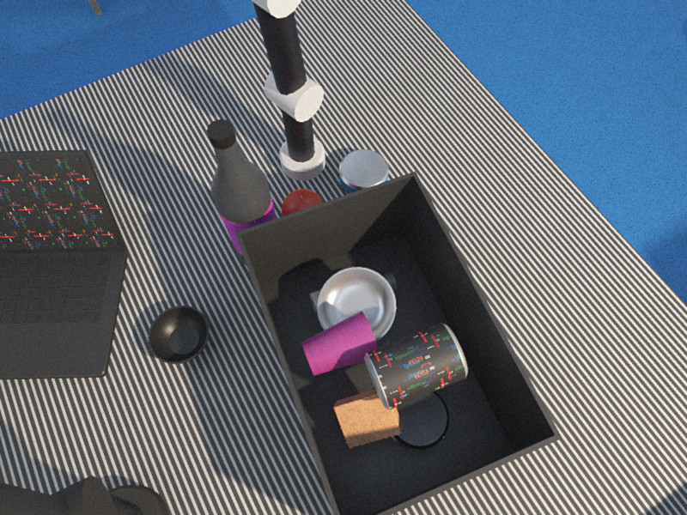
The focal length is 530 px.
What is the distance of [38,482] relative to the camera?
72.0 cm

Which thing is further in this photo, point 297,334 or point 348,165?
point 348,165

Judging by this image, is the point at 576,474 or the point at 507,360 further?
the point at 576,474

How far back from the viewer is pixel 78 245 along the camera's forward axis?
33.43 inches

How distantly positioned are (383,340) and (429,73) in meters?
0.55

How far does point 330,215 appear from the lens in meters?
0.74

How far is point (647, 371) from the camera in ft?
2.55

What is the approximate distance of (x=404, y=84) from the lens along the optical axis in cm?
102.4

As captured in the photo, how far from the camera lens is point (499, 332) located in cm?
63.0

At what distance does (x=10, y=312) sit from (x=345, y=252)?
1.732 feet

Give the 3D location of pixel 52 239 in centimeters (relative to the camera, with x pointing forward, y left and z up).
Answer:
(83.8, 46.2, 2.9)

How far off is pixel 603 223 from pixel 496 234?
0.18 m

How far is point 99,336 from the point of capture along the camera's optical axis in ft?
2.61

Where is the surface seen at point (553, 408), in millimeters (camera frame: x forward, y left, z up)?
(756, -301, -217)

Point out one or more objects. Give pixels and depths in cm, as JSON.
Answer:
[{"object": "bottle", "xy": [238, 184], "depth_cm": 66.4}, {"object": "can", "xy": [422, 422], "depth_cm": 71.3}]

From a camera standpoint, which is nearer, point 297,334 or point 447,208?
point 297,334

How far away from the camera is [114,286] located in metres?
0.83

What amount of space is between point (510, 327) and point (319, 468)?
39.1 centimetres
